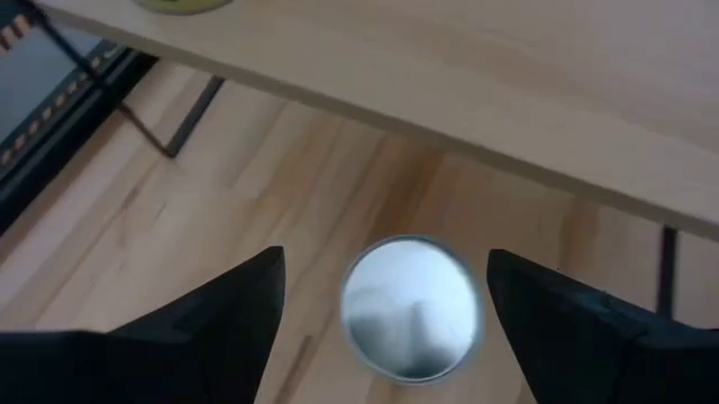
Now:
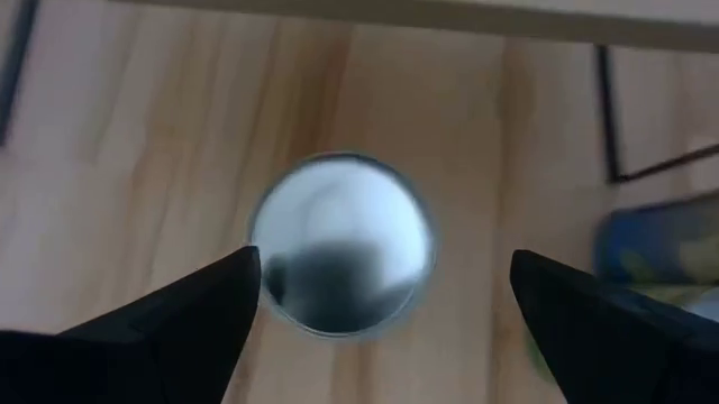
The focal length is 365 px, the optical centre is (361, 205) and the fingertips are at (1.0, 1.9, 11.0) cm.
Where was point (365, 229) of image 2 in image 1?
[425, 297]
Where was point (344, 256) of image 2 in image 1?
[405, 315]
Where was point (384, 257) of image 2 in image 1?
[438, 322]
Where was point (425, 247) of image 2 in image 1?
[475, 324]
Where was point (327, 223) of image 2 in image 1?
[397, 288]
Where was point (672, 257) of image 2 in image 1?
out of view
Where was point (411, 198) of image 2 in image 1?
[467, 279]
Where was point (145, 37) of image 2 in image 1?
[285, 118]
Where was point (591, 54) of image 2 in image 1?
[658, 228]
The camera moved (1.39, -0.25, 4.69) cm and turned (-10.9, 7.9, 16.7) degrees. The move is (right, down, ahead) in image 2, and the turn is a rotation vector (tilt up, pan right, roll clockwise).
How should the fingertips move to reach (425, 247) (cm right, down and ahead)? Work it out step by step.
Same point in image 1: (475, 324)
Lens distortion: small, but the point shifts too little to triangulate reliably
Depth: about 13.4 cm
Right of the camera = (x - centre x) * depth / focal length = (425 - 361) * 13.4 / 365 = 2.3 cm
Down from the camera = (y - centre y) * depth / focal length = (247 - 205) * 13.4 / 365 = 1.5 cm
Offset = (right, down, depth) - fingertips = (2.3, 1.5, 13.4) - (1.0, 1.9, 11.0) = (1.3, -0.4, 2.4) cm
Is that point where the fingertips would close? no
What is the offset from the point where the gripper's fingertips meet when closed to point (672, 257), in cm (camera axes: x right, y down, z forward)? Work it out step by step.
Same point in image 1: out of view, so can't triangulate
Depth: about 18.3 cm
Right of the camera: about 15.8 cm
Down from the camera: about 2.7 cm
Offset = (right, down, depth) - fingertips = (15.8, 2.7, 18.3) - (1.0, 1.9, 11.0) = (14.8, 0.8, 7.3) cm
Is that point where the fingertips would close? no
